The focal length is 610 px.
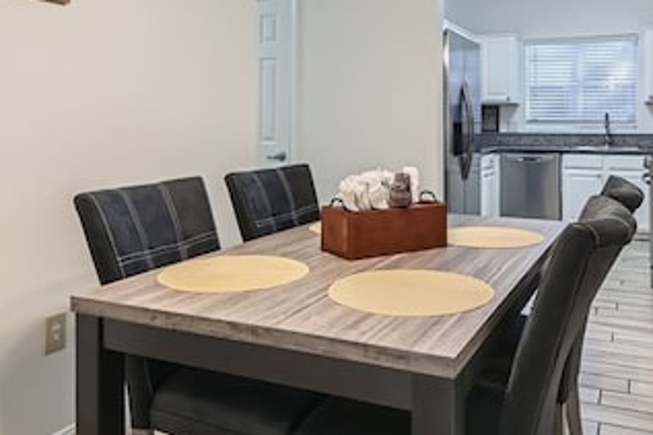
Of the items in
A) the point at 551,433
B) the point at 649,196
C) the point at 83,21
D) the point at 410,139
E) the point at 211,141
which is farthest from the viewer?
the point at 649,196

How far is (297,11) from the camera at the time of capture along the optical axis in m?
3.92

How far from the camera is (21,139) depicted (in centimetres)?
194

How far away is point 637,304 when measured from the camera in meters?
3.56

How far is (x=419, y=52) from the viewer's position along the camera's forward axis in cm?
355

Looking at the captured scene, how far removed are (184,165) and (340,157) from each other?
147 centimetres

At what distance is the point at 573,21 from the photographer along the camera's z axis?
577 centimetres

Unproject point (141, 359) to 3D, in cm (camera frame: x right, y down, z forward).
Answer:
(-44, 34, 161)

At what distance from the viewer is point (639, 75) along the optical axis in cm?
554

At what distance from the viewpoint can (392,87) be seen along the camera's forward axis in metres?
3.66

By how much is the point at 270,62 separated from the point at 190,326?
3.12 m

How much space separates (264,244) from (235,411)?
584 millimetres

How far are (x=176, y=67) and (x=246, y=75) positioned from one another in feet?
1.50

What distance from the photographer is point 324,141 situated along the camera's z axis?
12.9ft

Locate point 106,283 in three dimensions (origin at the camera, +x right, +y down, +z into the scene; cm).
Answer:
(-55, 16, 165)

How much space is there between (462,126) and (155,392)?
9.87 feet

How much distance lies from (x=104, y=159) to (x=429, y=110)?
200cm

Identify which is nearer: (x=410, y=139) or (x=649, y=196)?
(x=410, y=139)

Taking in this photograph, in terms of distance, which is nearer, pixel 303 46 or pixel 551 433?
pixel 551 433

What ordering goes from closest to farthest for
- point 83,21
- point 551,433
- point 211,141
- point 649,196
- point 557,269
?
point 557,269
point 551,433
point 83,21
point 211,141
point 649,196

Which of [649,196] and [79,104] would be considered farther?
[649,196]

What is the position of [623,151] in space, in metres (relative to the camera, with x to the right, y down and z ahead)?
(2.72, -0.60, 5.27)

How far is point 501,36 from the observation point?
6.00m
